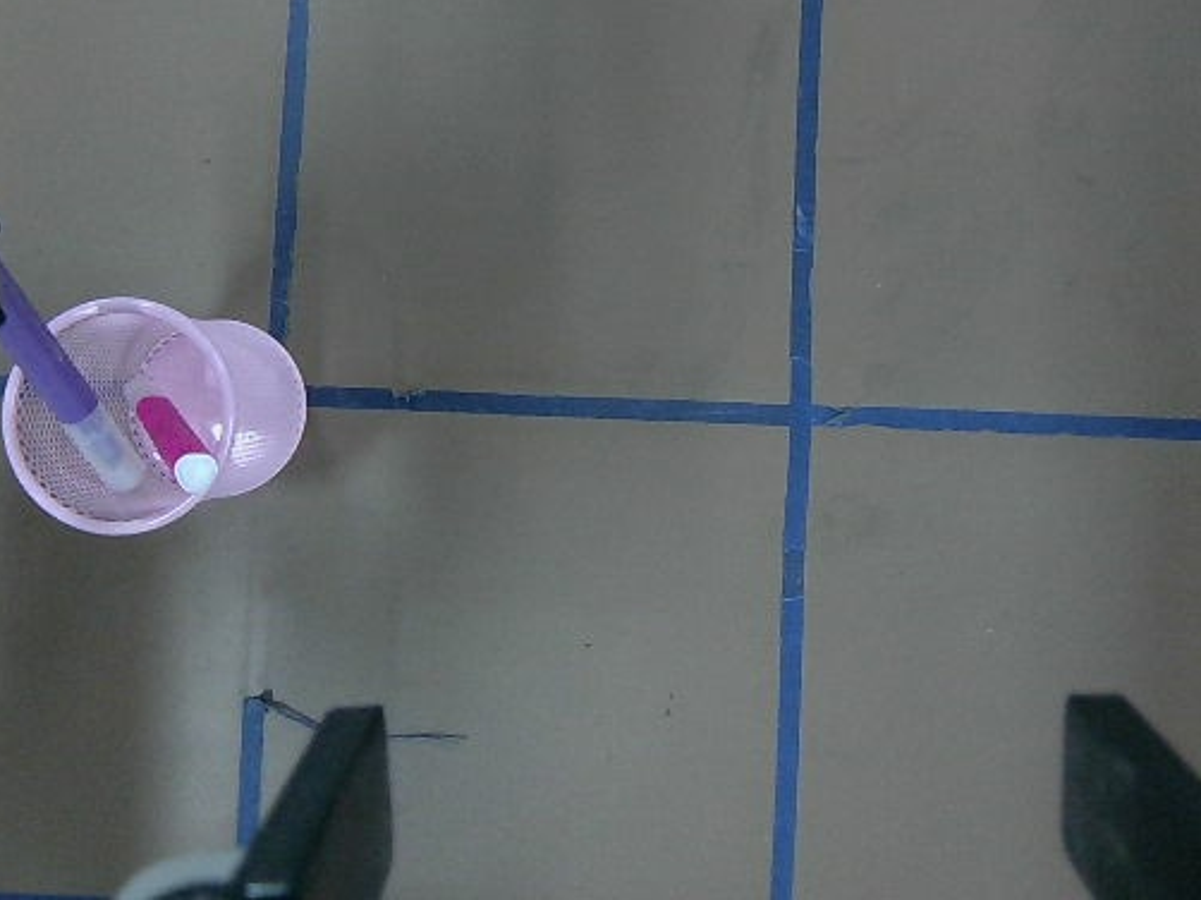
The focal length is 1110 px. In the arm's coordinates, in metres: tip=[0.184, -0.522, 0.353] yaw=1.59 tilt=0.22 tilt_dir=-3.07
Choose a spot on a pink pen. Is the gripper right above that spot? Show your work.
Pink pen: at (183, 451)
Where the gripper would land: (676, 537)
Error right in the image ≈ -0.198 m
Error up in the image ≈ 0.044 m
Image right, in the arm's axes = (cos(yaw), sin(yaw)) = (cos(1.59), sin(1.59)) = (-0.019, 1.000)
Image up, in the arm's axes = (-sin(yaw), cos(yaw)) = (-1.000, -0.019)
Move = error right · image right + error up · image up = -0.198 · (-0.019, 1.000) + 0.044 · (-1.000, -0.019) = (-0.040, -0.199) m
New position = tip + move = (0.184, -0.522) + (-0.040, -0.199) = (0.144, -0.721) m
Distance to move = √((-0.040)² + (-0.199)²) = 0.203 m
Lined up (within 0.02 m)? 0.203 ≥ 0.02, so no
